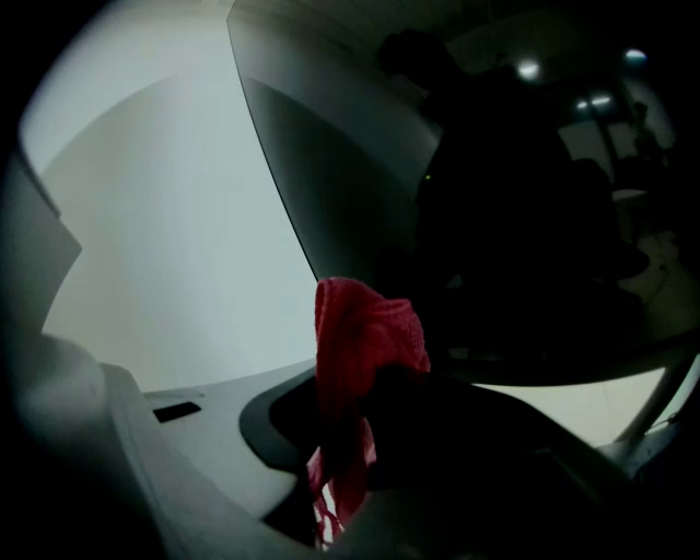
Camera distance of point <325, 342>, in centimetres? around 8.7 cm
